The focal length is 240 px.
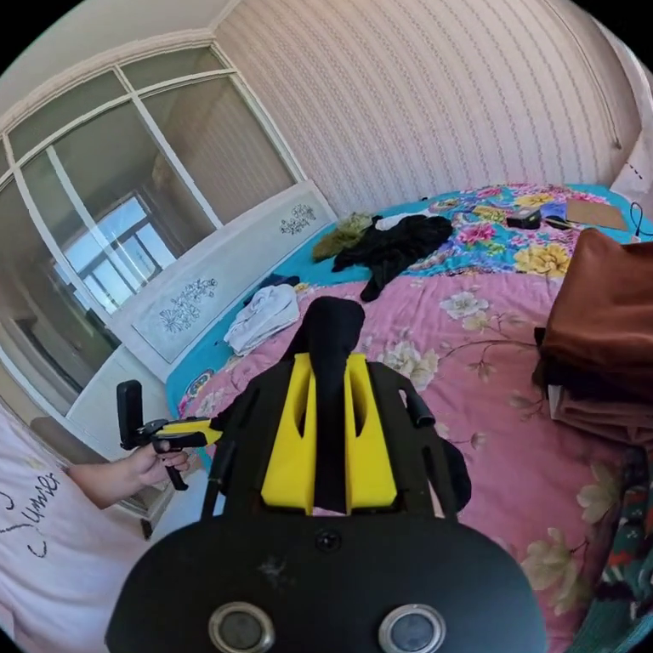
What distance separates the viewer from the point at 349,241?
3.858 ft

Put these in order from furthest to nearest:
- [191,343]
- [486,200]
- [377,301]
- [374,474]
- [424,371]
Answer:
1. [191,343]
2. [486,200]
3. [377,301]
4. [424,371]
5. [374,474]

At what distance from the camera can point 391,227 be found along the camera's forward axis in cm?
106.9

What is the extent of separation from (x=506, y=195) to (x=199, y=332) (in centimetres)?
170.3

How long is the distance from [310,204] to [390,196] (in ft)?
1.896

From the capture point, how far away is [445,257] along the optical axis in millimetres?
706

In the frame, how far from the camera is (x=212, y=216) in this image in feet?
4.174

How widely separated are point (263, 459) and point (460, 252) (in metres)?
0.825

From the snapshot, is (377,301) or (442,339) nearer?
(442,339)

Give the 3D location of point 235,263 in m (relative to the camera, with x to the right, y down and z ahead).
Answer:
(-0.525, -0.374, 1.310)

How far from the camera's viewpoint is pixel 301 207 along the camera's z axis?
1.619 meters

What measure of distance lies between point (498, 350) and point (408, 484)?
1.401 ft

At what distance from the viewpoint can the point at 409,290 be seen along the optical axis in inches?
25.39

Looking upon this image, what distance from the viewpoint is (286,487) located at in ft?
0.184

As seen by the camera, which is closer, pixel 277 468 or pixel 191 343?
pixel 277 468

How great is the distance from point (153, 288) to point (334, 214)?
1.398 metres

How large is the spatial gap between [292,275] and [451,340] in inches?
39.27

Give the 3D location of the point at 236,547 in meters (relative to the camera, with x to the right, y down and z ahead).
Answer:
(-0.020, 0.048, 0.036)

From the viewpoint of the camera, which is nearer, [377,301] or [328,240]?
[377,301]

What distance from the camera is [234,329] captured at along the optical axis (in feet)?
2.958

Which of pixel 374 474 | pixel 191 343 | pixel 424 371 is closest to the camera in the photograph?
pixel 374 474

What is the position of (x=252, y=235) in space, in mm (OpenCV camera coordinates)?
(-451, -565, 1379)

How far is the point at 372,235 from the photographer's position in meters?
1.073
